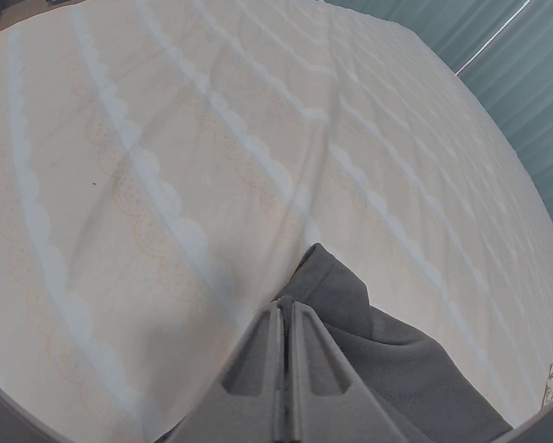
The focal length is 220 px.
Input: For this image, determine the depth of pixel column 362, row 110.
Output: The camera sees pixel column 362, row 110 at a depth of 24.3 centimeters.
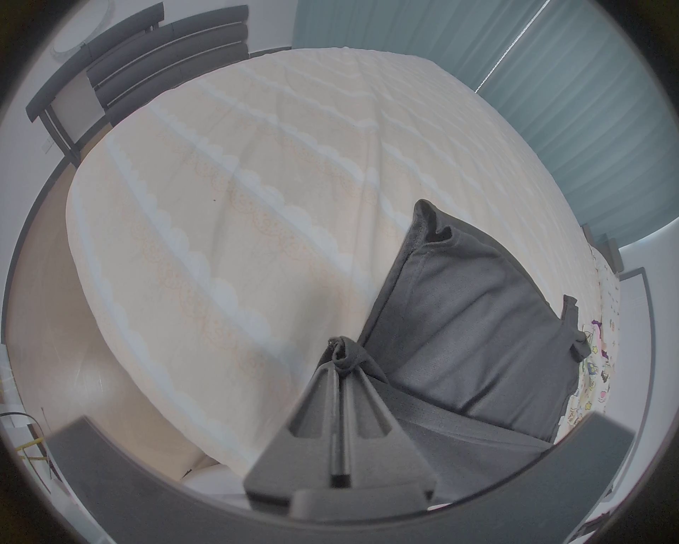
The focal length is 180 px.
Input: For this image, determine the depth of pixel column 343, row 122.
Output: The camera sees pixel column 343, row 122 at a depth of 18.6 centimeters.
